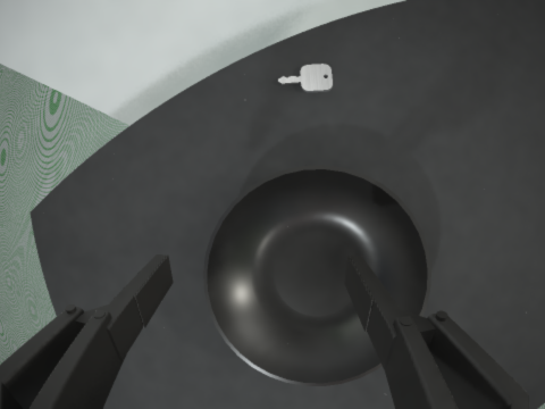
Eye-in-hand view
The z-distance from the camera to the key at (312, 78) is 0.22 m.
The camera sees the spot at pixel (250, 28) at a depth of 0.54 m.
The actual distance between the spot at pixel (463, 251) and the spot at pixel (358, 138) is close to 0.13 m.
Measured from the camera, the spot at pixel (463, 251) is 0.19 m away.
